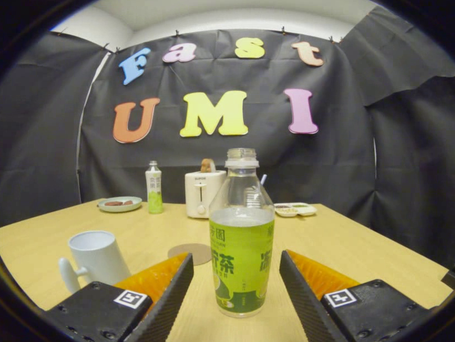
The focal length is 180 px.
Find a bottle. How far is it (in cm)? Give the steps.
Position in the image: (241, 209)
Opposite edges: (209, 232), (272, 232)
Size in pixels = 272 - 209 = 63 px
True size ≈ 5.2 cm
Depth = focal length * true size / size in pixels = 180 * 5.2 / 63 = 14.9 cm
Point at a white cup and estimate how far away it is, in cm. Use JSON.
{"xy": [101, 264], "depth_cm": 14.0}
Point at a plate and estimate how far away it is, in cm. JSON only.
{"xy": [113, 209], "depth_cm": 55.6}
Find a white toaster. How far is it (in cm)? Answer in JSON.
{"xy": [202, 182], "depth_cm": 53.9}
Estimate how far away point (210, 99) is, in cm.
83.6
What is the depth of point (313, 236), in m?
0.39
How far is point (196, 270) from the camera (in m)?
0.26
